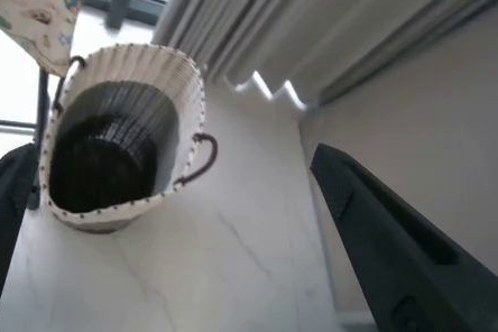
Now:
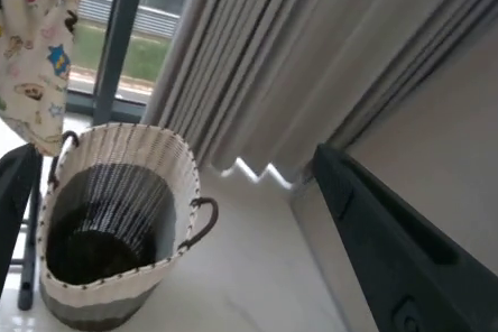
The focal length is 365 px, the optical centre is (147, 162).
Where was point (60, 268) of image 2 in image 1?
[65, 175]
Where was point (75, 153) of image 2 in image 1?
[82, 74]
